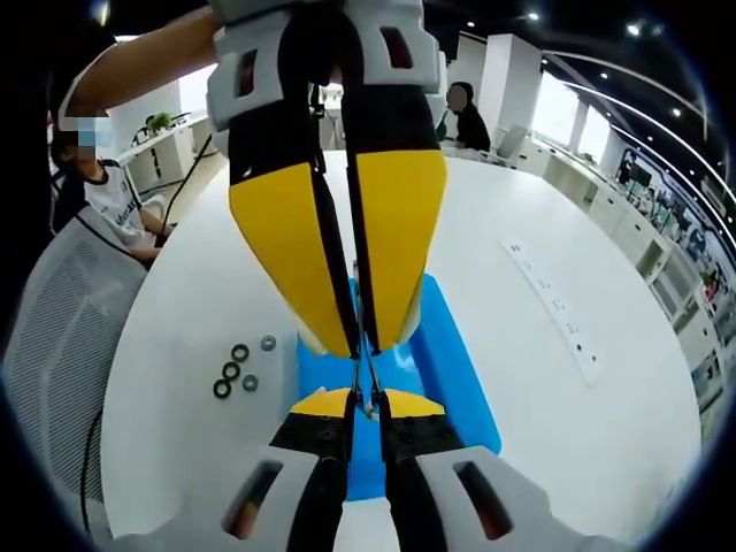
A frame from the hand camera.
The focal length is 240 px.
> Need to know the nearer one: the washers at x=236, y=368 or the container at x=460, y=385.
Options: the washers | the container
the container
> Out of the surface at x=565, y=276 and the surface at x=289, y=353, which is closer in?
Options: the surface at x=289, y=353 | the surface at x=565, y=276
the surface at x=289, y=353
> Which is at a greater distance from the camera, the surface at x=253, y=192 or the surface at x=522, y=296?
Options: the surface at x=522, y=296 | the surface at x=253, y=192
the surface at x=522, y=296
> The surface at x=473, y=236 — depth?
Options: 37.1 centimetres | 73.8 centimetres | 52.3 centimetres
37.1 centimetres
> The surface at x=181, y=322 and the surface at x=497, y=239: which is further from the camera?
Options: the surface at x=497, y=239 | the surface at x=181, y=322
the surface at x=497, y=239
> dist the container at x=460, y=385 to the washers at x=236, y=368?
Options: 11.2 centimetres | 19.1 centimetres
19.1 centimetres
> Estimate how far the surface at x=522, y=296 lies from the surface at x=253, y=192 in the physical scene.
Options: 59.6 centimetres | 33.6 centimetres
33.6 centimetres
